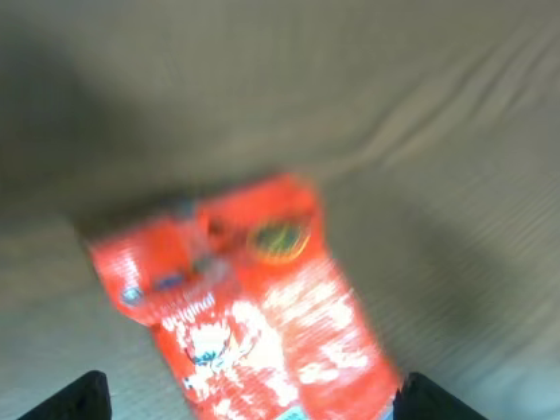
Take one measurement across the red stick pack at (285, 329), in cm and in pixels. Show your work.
Physical span ~ 9.5 cm
Edges: (177, 380), (355, 298)
Apparent span = sqrt((355 - 177)**2 + (380 - 298)**2) = 196 px
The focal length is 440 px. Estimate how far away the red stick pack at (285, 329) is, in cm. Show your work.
Depth = focal length * physical span / apparent span = 440 * 9.5 / 196 = 21.3 cm
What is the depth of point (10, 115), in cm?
19.5
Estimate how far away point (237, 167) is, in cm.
24.1
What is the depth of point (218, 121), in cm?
23.9
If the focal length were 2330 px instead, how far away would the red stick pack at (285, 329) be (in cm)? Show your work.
Depth = focal length * physical span / apparent span = 2330 * 9.5 / 196 = 112.9 cm
